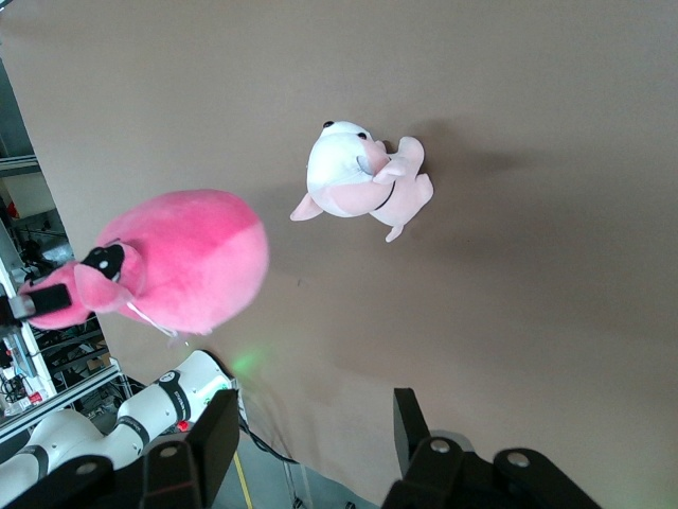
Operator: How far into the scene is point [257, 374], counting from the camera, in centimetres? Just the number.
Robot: 100.7
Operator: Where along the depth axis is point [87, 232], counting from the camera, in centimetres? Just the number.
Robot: 130.3
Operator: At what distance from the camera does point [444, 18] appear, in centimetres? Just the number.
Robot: 49.2
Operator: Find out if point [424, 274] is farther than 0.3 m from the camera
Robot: Yes
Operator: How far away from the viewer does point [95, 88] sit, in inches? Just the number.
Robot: 38.8
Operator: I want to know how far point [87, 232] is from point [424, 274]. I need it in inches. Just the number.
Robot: 45.7
